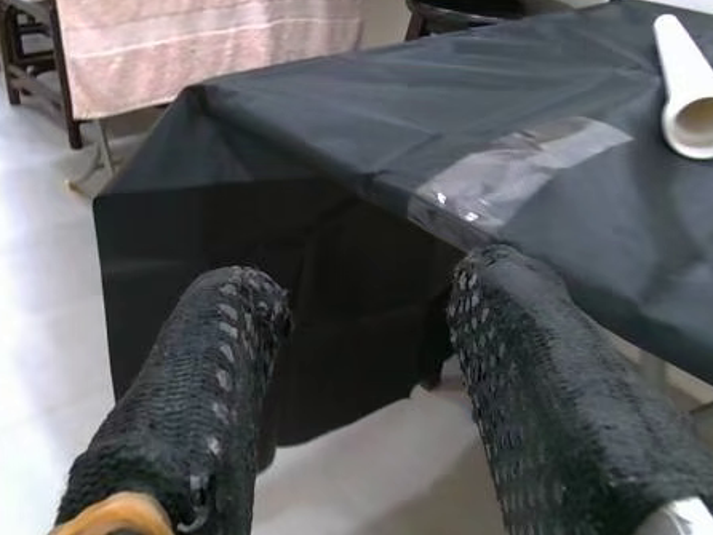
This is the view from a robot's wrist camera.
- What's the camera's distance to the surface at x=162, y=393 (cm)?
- 6.7 cm
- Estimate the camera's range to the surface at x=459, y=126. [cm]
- 44.9 cm
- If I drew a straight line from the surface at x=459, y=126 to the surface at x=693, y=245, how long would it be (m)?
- 0.167 m
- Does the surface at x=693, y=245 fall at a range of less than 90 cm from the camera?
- yes
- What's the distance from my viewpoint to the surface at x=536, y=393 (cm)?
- 7.0 cm
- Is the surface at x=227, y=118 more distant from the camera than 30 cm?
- yes
